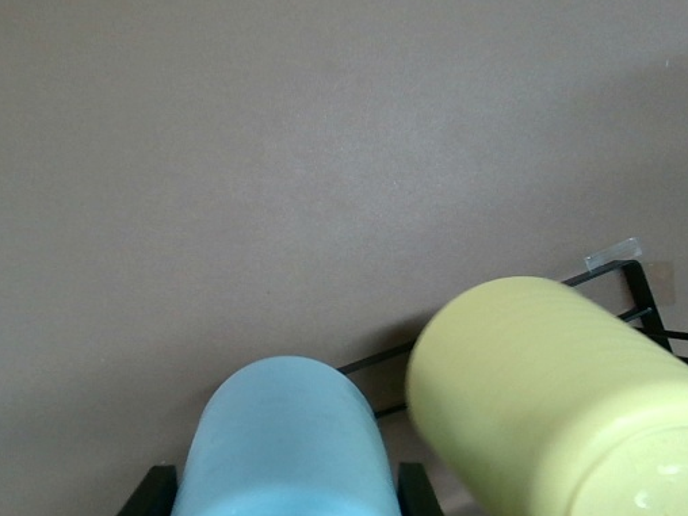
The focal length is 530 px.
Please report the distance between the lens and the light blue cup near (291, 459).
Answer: Looks like 4.8 inches.
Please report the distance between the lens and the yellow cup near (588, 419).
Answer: Looks like 4.5 inches.
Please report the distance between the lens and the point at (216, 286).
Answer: Looks like 10.2 inches.
